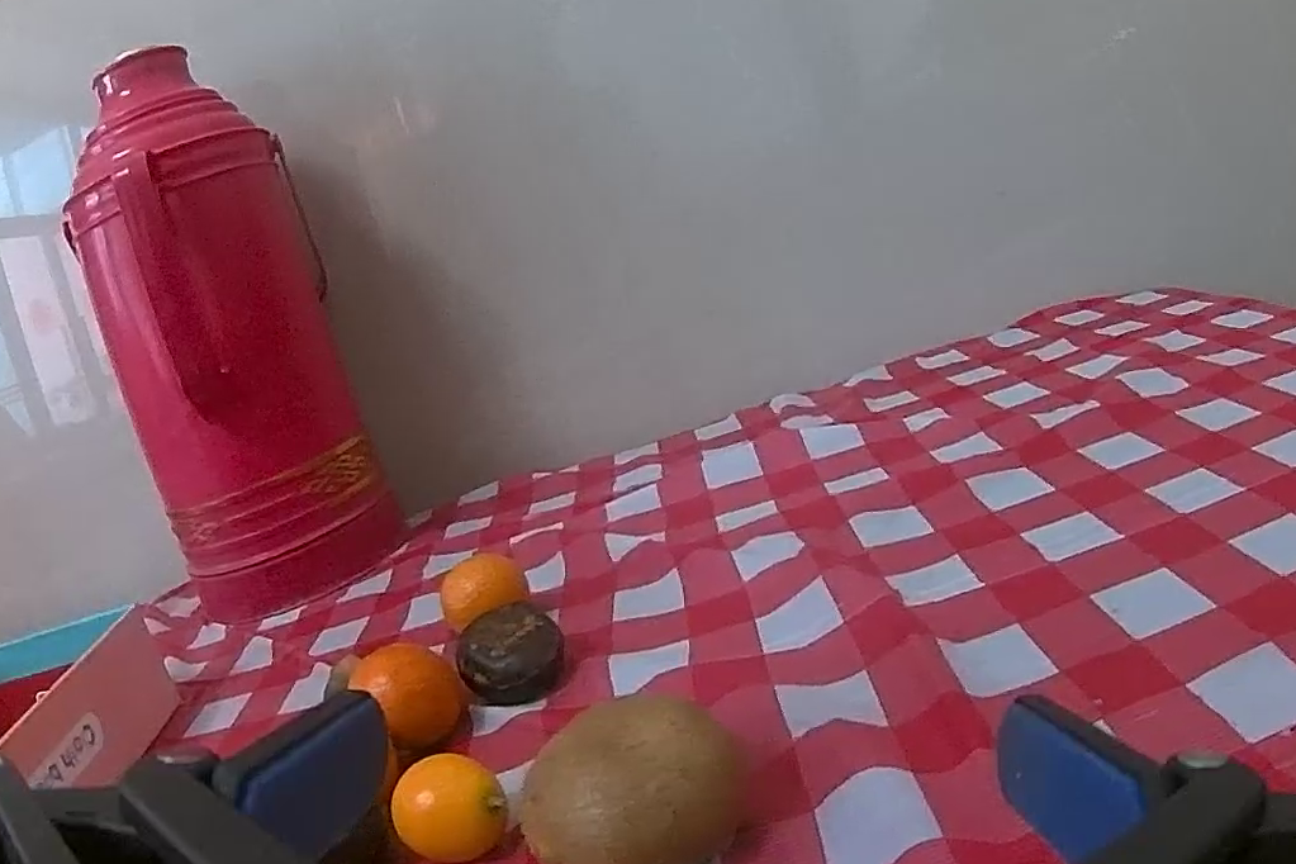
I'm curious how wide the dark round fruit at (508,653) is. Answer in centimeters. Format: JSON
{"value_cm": 4.2}
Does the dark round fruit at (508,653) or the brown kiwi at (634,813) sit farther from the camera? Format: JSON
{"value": "dark round fruit"}
